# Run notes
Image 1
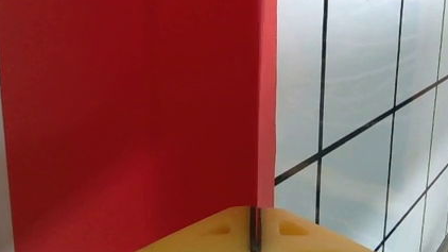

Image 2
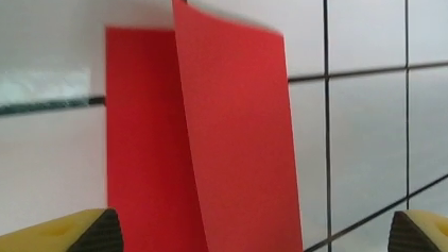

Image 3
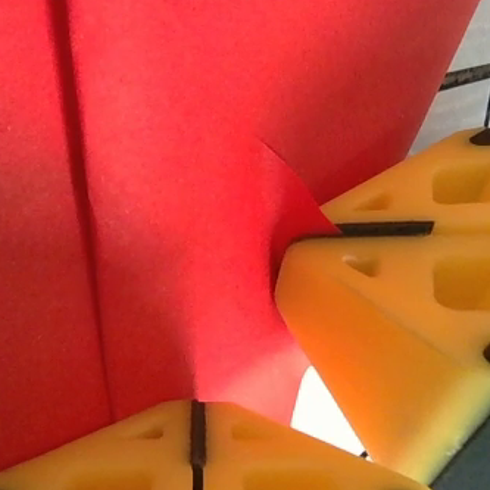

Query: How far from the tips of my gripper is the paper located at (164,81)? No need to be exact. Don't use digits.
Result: Two inches.
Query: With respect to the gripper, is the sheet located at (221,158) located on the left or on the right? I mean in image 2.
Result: Left.
